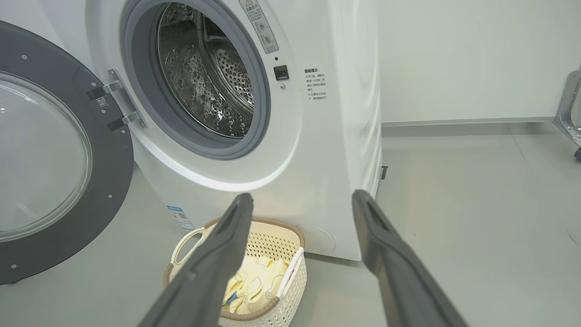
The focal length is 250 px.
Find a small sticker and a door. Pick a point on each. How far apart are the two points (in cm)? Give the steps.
Small sticker: pixel (102, 102), depth ≈ 51.4 cm
Door: pixel (116, 187), depth ≈ 55.7 cm
Gap in the image plane ≈ 17.8 cm
Depth gap = 55.7 - 51.4 = 4.3 cm
Total distance = √(gap in the image plane² + depth gap²) = √(17.8² + 4.3²) = 18.3 cm
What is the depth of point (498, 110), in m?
0.89
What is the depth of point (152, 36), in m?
0.50
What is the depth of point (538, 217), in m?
0.61
